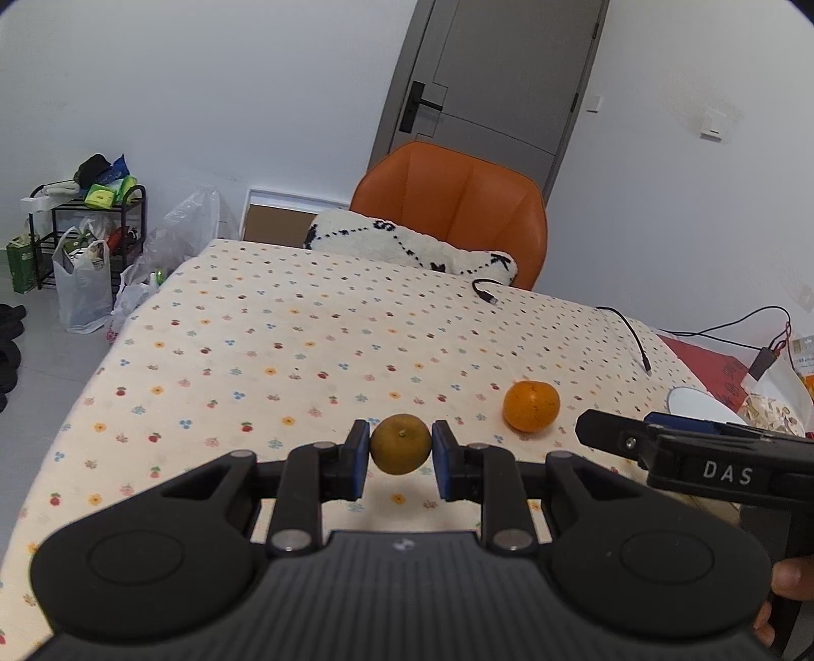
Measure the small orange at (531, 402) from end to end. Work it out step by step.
Physical size ≈ 3.8 cm
Opposite edges: (528, 433), (534, 381)
Size in the image = sqrt((534 - 528)^2 + (433 - 381)^2) = 52 px
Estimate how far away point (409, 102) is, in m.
1.37
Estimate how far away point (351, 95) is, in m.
1.32
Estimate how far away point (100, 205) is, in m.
1.11
